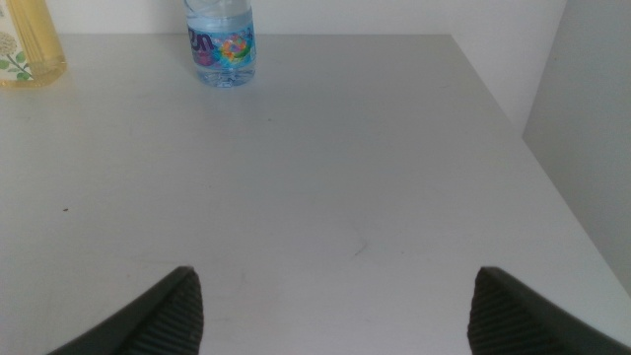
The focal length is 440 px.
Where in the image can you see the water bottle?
(220,39)

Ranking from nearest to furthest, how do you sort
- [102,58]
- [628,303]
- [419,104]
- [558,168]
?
[628,303], [419,104], [102,58], [558,168]

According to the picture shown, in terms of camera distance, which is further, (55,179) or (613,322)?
(55,179)

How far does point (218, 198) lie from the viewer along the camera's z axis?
336 millimetres

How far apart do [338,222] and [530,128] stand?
18.99 inches

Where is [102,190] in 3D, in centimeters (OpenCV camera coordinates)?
(-15.7, 0.8, 34.1)

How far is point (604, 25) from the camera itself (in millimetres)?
500

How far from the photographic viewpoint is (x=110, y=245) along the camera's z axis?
0.296 metres

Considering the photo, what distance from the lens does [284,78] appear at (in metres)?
0.503

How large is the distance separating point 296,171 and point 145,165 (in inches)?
4.89

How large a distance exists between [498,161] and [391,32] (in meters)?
0.292

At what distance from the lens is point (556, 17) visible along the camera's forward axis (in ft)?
1.950

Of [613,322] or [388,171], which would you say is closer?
[613,322]

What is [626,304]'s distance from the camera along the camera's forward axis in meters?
0.266

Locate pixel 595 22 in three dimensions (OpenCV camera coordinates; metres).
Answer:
(0.333, -0.183, 0.517)

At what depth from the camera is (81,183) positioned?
34.7 centimetres

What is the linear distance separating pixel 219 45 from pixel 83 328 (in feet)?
0.973

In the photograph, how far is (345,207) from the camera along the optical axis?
1.084 ft
